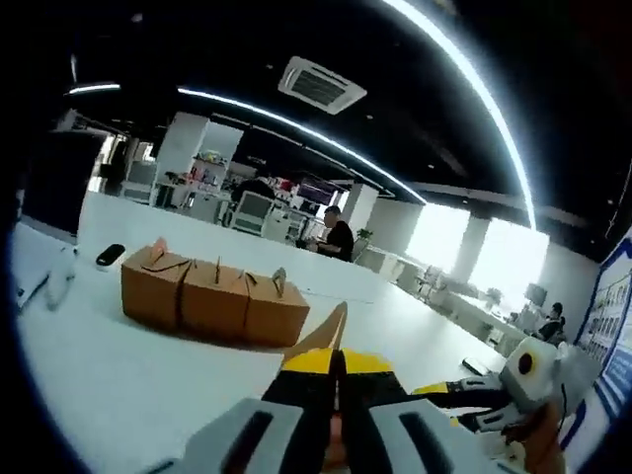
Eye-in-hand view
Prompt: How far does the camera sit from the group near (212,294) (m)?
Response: 0.24 m

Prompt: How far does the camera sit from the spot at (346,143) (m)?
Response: 4.01 m

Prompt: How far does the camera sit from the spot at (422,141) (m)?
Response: 2.87 m

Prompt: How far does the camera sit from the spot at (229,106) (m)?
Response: 3.25 m

